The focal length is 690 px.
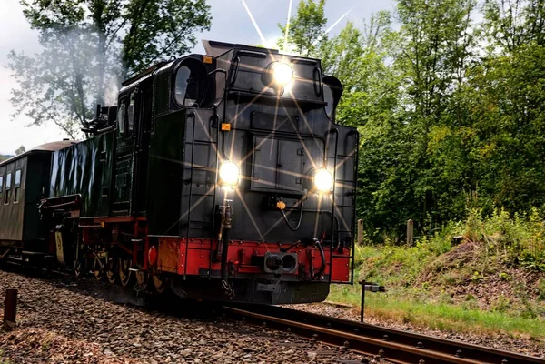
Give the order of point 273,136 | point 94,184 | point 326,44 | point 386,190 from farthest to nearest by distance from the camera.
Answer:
point 326,44
point 386,190
point 94,184
point 273,136

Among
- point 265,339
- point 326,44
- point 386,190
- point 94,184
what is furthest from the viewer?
point 326,44

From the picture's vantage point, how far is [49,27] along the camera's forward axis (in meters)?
29.7

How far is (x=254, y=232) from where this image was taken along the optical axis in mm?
9641

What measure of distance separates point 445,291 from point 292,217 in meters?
6.61

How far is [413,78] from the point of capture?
28.4m

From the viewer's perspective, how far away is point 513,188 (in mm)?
22219

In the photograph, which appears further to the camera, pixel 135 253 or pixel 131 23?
pixel 131 23

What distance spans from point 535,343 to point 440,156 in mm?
17308

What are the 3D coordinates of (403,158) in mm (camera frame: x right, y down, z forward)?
(5620, -992, 29609)

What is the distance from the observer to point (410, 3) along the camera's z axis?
27922 mm

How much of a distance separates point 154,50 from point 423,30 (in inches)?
473

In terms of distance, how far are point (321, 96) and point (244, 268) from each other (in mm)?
2837

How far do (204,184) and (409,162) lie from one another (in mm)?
21280

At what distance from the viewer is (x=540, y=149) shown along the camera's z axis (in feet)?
72.7

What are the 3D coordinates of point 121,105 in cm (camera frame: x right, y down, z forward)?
(-256, -130, 1170)

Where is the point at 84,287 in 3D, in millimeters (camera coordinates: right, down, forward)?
(-4105, 2285, 15062)

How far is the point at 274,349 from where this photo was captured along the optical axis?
762 centimetres

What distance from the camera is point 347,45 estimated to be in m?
36.6

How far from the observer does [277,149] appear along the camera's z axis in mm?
9742

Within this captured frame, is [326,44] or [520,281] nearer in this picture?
[520,281]

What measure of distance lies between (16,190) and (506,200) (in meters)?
15.0

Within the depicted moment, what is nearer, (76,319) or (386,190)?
(76,319)
